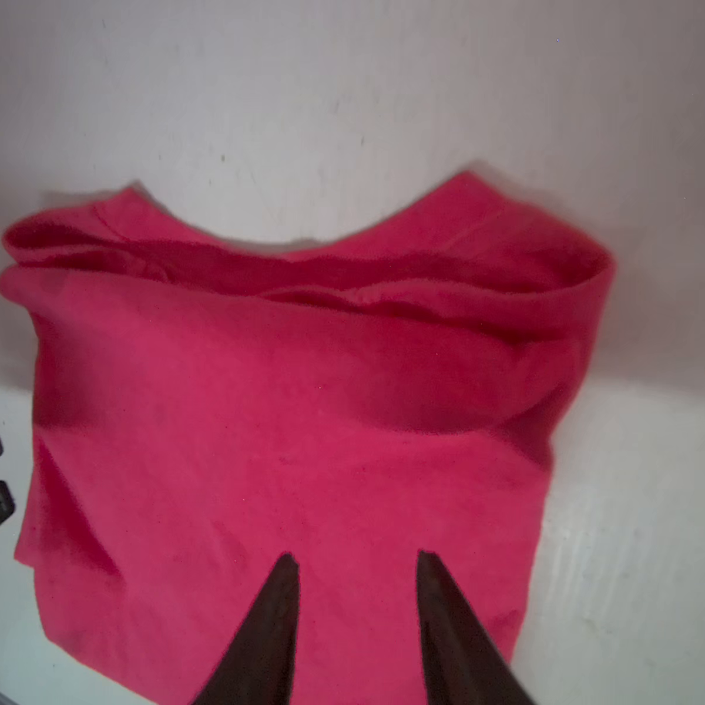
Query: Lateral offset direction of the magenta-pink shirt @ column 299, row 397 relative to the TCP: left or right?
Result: Left.
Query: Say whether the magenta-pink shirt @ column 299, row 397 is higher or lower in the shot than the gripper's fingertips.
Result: Higher.
